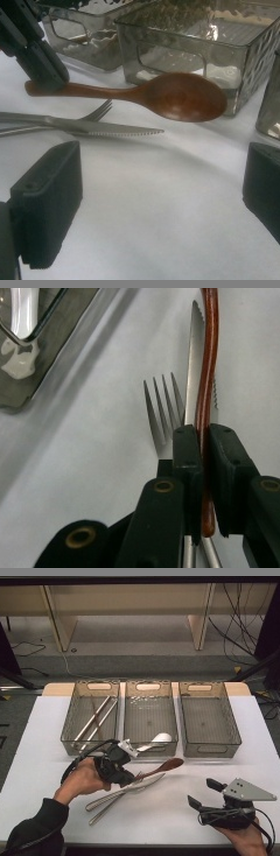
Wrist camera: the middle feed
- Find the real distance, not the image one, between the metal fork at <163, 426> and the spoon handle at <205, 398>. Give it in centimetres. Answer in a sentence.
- The metal fork at <163, 426> and the spoon handle at <205, 398> sit about 7.2 cm from each other.
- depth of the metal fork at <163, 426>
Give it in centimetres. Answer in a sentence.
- From the lens, the metal fork at <163, 426> is about 16.0 cm away.
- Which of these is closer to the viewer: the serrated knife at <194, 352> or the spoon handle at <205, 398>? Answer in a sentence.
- In this photo, of the serrated knife at <194, 352> and the spoon handle at <205, 398>, the one closer to the camera is the spoon handle.
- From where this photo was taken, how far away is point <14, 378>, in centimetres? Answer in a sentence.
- The z-distance from the camera to point <14, 378> is 14.3 cm.
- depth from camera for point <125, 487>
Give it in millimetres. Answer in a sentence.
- The distance between the lens and point <125, 487> is 156 mm.
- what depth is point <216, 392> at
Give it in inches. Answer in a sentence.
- The z-distance from the camera to point <216, 392> is 6.4 in.
